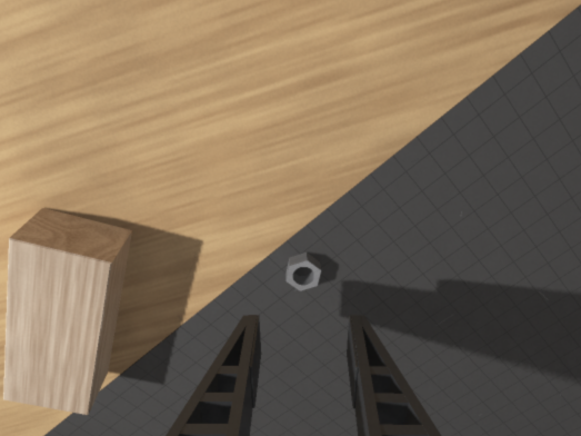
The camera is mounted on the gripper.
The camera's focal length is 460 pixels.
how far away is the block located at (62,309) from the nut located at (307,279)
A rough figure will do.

92 mm.

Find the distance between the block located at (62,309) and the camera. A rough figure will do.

168 mm.

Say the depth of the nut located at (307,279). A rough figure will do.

188 mm.

